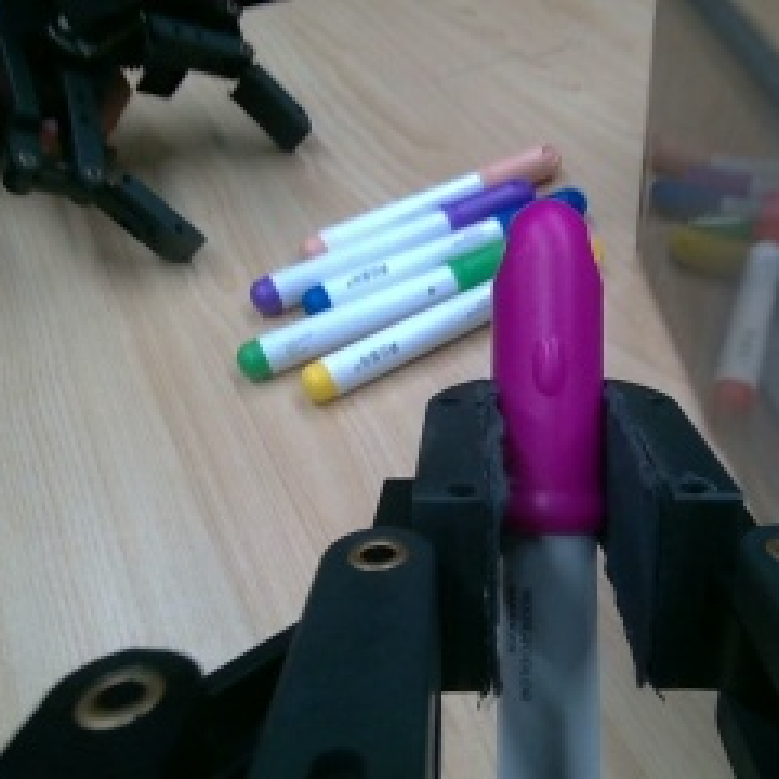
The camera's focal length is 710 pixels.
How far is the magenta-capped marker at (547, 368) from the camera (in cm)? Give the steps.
Actual size ≈ 1.7 cm
Edges: (494, 368), (602, 368)
Apparent size = 602 − 494 = 108 px
Distance from the camera = focal length × actual size ÷ apparent size = 710 × 1.7 ÷ 108 = 11.2 cm
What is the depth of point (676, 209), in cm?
24.9
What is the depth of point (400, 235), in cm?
29.9
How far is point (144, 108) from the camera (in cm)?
39.3
